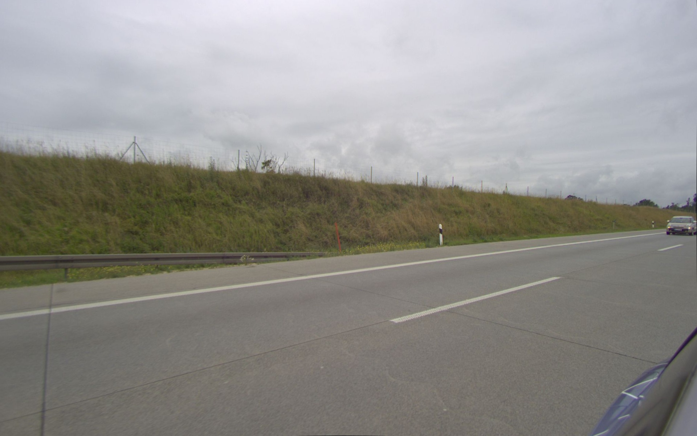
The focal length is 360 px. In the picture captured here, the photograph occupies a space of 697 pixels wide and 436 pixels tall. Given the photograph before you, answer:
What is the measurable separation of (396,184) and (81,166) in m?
19.2

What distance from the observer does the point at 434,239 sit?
18418 mm

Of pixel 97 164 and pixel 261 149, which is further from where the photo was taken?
pixel 261 149

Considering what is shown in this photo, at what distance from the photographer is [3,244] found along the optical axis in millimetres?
10699

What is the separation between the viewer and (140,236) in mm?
13040

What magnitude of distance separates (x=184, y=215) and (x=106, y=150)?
4678 millimetres

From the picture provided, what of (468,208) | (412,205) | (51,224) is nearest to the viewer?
(51,224)

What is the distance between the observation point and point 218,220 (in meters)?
15.5

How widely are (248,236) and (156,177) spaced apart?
500cm

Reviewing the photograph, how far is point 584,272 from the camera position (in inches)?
376

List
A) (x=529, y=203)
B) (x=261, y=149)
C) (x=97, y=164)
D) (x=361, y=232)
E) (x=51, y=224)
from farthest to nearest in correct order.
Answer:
(x=529, y=203) > (x=261, y=149) > (x=361, y=232) > (x=97, y=164) > (x=51, y=224)

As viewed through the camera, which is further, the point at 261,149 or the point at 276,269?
the point at 261,149

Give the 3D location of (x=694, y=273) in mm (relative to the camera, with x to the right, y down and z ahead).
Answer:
(9233, 1501, 9488)

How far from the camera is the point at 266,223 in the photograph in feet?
54.7

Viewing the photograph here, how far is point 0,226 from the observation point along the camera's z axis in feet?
36.2

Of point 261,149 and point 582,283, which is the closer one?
point 582,283

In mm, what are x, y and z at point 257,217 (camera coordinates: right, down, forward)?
(-4013, 161, 16735)

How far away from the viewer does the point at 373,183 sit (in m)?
26.1

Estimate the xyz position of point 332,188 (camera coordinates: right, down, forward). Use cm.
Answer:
(-71, -148, 2204)

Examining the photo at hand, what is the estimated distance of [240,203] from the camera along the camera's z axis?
17043 millimetres

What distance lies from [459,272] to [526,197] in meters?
35.2

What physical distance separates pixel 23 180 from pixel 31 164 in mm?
1304

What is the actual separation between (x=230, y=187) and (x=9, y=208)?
8.08 meters
